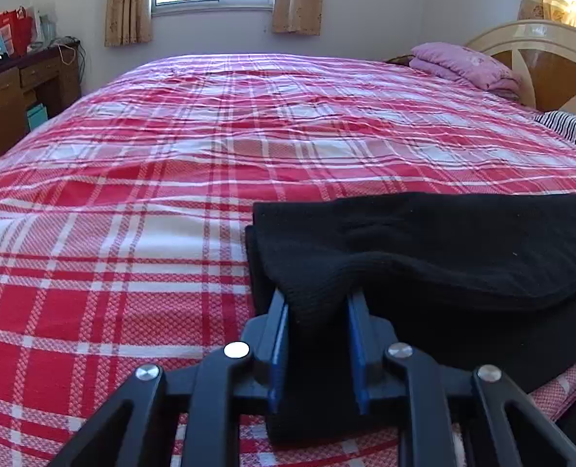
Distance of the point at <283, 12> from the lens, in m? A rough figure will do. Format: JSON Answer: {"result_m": 1.69}
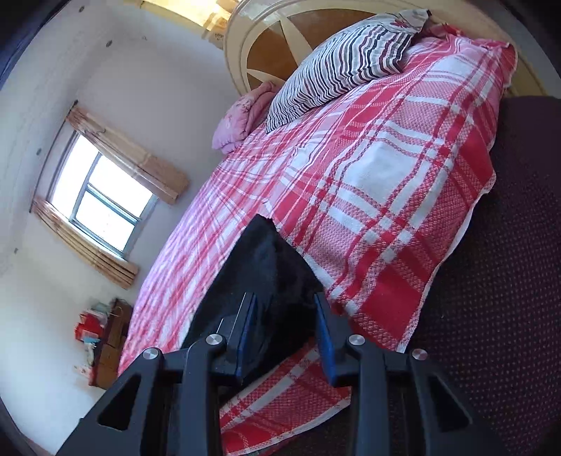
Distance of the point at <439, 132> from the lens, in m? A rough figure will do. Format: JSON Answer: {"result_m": 0.10}
